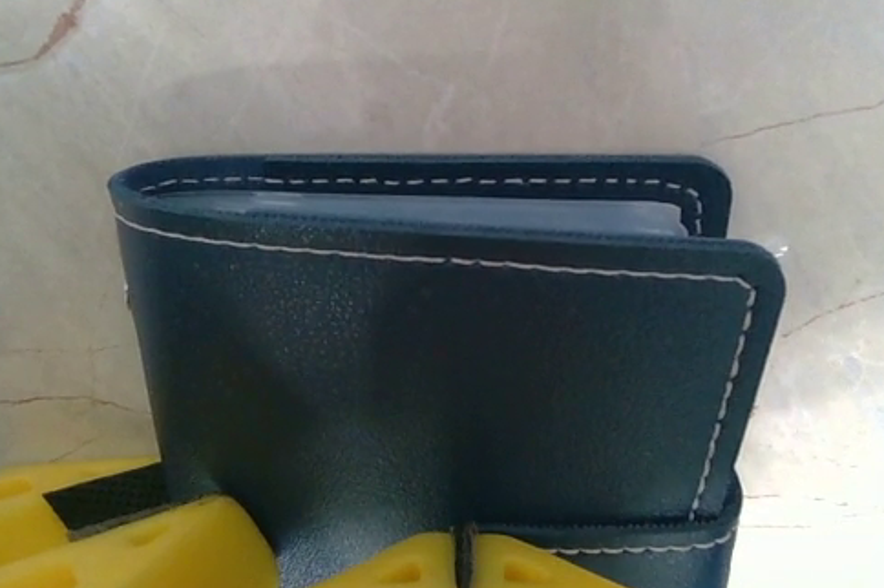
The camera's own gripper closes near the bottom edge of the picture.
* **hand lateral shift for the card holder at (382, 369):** left: 1.0 cm
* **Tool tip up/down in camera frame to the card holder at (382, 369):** up
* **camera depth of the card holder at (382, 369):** 8.5 cm
